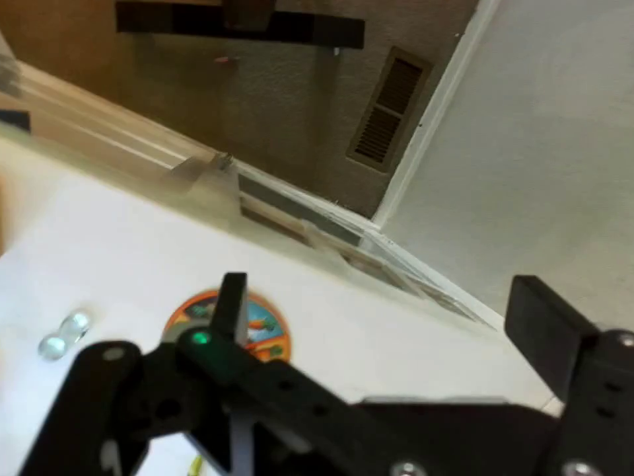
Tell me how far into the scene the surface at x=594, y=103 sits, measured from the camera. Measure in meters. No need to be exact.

0.81 m or so.

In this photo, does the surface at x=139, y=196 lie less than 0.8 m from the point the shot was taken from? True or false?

True.

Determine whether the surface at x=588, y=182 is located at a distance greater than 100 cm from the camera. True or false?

False.

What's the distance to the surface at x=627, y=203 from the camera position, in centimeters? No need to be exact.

About 68 cm from the camera.

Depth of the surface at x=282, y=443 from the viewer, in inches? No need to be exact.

The depth is 3 in.

